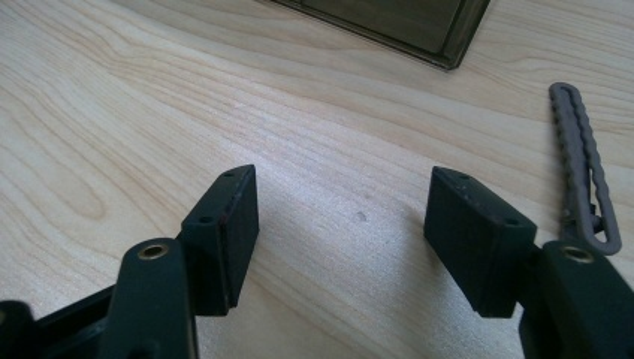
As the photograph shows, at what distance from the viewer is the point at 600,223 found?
0.320 feet

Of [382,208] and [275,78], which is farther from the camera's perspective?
[275,78]

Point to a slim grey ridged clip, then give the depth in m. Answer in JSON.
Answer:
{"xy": [583, 163], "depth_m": 0.111}

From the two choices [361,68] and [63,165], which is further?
[361,68]

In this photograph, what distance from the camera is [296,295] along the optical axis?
97 mm

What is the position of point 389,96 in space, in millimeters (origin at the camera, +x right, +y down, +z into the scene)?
(31, -35, 136)

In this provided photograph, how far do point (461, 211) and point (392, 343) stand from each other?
4.3cm

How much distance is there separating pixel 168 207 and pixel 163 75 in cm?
6.5

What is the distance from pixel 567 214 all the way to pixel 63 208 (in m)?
0.169

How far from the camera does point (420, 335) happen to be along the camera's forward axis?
0.302 feet

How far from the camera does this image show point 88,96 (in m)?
0.136

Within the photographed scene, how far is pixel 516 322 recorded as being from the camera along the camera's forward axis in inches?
3.70

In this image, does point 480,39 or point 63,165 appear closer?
point 63,165

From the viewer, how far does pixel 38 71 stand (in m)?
0.143

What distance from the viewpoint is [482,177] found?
0.117 meters

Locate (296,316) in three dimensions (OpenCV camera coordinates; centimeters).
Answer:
(-0.6, 4.0, 9.5)

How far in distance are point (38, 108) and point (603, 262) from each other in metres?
0.189

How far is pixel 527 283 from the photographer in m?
0.066
